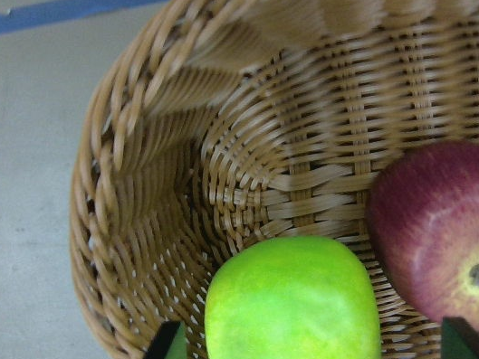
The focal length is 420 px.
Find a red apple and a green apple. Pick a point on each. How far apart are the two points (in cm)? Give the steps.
Red apple: at (464, 227), depth: about 15.7 cm
Green apple: at (292, 321), depth: about 15.8 cm
Gap across the image: about 7.3 cm
Depth gap = 15.8 - 15.7 = 0.1 cm
Distance = sqrt(gap across the image^2 + depth gap^2) = sqrt(7.3^2 + 0.1^2) = 7.3 cm
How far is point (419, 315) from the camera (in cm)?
24.2
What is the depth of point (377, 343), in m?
0.171
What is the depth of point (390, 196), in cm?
18.3
